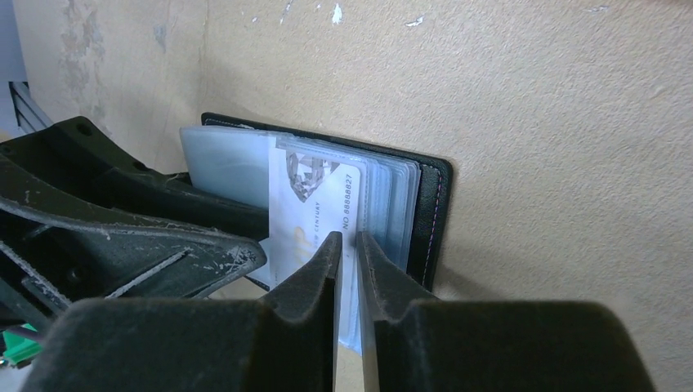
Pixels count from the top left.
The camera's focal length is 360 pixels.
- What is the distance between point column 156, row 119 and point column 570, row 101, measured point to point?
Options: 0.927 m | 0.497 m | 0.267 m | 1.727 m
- 0.267 m
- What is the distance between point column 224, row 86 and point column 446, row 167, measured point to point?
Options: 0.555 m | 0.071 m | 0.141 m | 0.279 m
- 0.141 m
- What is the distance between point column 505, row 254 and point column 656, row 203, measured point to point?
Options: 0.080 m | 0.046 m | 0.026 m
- 0.046 m
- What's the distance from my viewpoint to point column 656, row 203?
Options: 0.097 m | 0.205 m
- 0.097 m
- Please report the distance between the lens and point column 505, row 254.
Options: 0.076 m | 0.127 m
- 0.127 m
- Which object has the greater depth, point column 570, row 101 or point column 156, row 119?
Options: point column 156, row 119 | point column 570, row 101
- point column 156, row 119
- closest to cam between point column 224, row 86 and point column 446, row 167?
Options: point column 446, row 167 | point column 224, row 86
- point column 446, row 167
